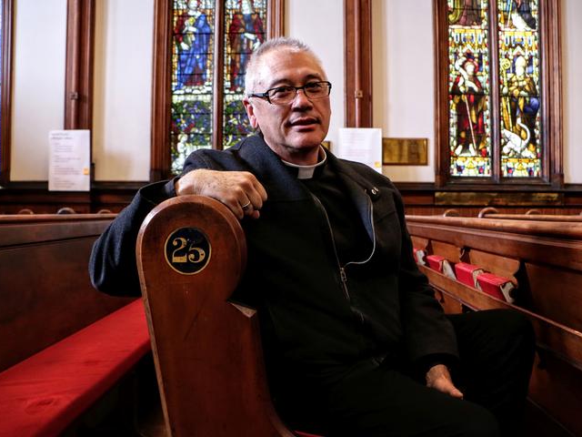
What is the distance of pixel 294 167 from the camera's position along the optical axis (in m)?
1.19

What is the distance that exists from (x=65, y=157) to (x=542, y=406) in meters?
6.11

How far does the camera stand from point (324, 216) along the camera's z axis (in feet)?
3.49

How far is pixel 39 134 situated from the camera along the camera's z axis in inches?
241

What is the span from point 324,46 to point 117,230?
5.75 m

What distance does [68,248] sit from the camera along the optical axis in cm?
183

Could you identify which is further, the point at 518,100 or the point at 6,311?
the point at 518,100

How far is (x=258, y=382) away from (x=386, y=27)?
6237 mm

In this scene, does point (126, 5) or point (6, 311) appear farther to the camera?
point (126, 5)

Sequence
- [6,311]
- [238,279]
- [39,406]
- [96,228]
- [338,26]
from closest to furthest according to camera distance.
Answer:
1. [238,279]
2. [39,406]
3. [6,311]
4. [96,228]
5. [338,26]

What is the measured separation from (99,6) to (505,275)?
6.50 meters

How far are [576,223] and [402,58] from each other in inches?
218

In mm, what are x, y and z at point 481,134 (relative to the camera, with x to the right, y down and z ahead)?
(2776, -1225, 6365)

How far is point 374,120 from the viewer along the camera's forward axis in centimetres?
605

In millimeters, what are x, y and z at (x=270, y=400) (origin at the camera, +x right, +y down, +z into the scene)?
(-39, 343, 826)

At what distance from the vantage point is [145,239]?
29.5 inches

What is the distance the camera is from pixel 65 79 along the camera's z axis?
605cm

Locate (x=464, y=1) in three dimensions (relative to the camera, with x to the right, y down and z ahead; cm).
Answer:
(254, -318, 640)

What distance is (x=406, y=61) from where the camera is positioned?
6106mm

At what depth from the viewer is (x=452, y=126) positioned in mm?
6288

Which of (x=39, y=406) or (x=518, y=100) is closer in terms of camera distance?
(x=39, y=406)

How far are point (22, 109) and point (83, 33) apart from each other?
4.49 feet

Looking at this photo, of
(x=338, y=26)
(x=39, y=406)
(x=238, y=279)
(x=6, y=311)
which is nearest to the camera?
(x=238, y=279)
